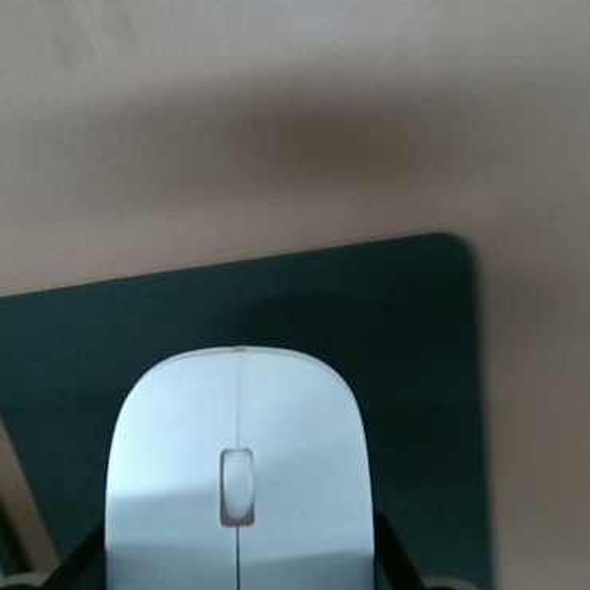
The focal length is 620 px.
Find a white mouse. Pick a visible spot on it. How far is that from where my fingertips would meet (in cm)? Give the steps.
Where the fingertips would meet: pixel (246, 538), depth: about 16.4 cm
White mouse: pixel (239, 533), depth: about 13.1 cm
Ahead = object depth - fingertip depth = 13.1 - 16.4 = -3.3 cm
Right of the fingertips: about 0.1 cm
Down from the fingertips: about -1.4 cm
Distance = sqrt(ahead^2 + right^2 + down^2) = sqrt((-3.3)^2 + 0.1^2 + (-1.4)^2) = 3.6 cm
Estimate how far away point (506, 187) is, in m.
0.178
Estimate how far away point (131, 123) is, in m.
0.175
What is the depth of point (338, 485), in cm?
13.6
